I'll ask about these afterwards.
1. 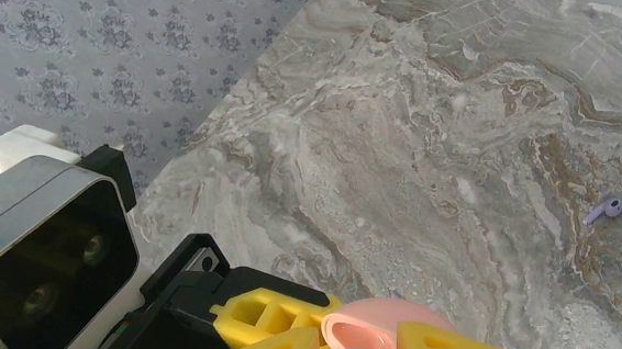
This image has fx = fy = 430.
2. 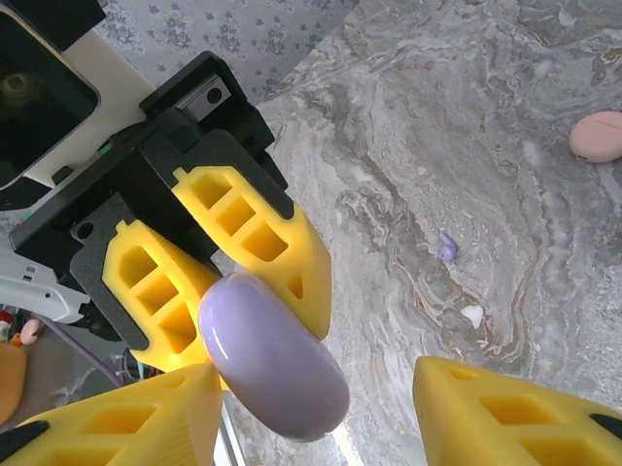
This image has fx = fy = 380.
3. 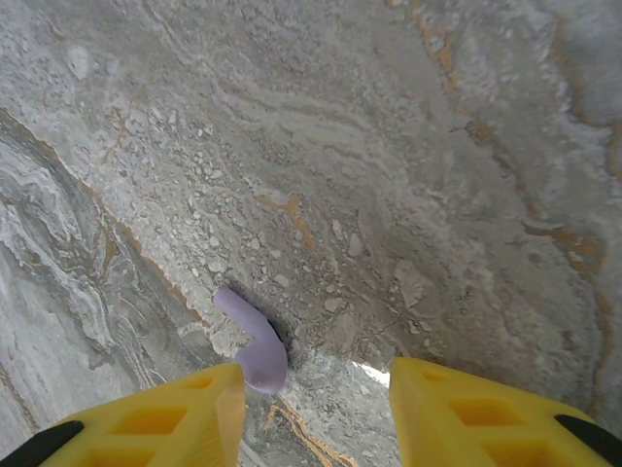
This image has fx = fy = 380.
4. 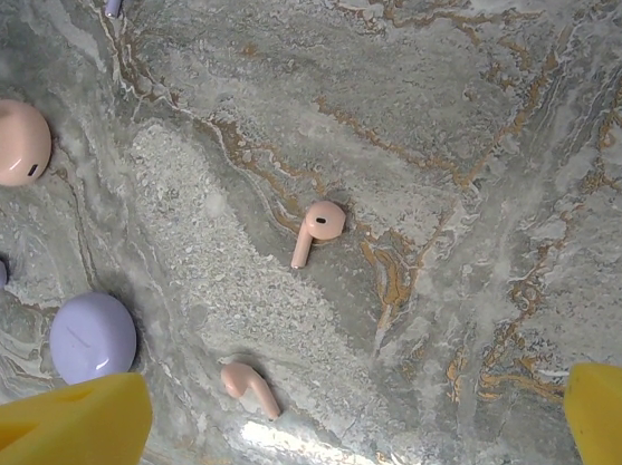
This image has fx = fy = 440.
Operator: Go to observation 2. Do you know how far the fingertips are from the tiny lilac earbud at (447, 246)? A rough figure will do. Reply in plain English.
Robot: Distance from the fingertips to the tiny lilac earbud at (447, 246): 32 centimeters.
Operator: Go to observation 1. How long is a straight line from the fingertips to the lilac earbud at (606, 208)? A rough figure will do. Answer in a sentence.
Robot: From the fingertips, the distance to the lilac earbud at (606, 208) comes to 32 centimeters.
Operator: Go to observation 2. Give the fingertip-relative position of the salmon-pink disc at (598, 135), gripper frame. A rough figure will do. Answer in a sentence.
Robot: Getting the fingertips onto the salmon-pink disc at (598, 135) requires moving 26 centimeters right, 1 centimeter up and 28 centimeters forward.
